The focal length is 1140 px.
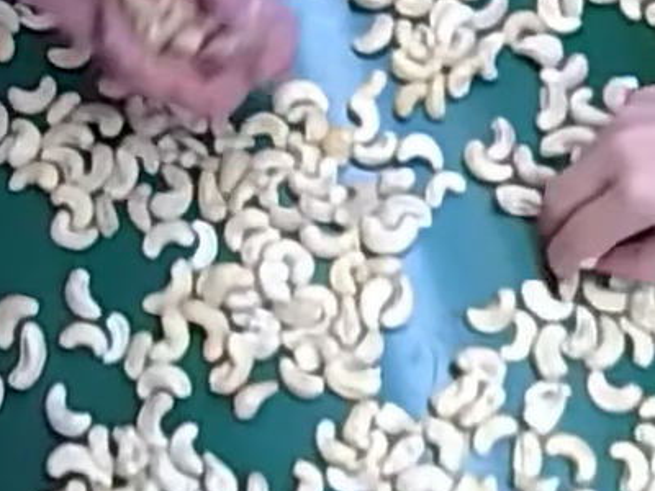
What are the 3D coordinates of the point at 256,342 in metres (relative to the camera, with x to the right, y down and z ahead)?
(-0.031, 0.042, 0.506)

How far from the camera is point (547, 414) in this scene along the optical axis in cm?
50.4

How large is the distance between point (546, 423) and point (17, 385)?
0.23 metres

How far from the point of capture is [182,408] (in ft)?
1.64

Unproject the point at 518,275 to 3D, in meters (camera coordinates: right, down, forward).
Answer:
(0.086, 0.013, 0.518)

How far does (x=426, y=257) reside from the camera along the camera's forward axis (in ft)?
1.71

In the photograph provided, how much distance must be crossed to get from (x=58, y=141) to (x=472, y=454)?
0.23m

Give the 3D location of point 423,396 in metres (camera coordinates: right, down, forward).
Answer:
(0.041, 0.065, 0.504)

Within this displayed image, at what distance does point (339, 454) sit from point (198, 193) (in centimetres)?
13.3

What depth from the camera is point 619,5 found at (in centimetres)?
55.5

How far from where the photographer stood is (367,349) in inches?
19.92

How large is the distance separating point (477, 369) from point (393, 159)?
0.337 feet

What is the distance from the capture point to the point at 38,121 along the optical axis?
53.1 centimetres

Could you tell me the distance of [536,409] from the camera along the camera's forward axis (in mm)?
504

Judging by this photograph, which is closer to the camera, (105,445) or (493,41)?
(105,445)

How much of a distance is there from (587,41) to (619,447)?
19.0 centimetres

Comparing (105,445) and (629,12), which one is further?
(629,12)

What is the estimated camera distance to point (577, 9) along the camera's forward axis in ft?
1.81

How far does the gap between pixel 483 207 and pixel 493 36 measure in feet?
0.28

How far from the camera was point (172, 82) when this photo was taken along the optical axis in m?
0.47

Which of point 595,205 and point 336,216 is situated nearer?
point 595,205
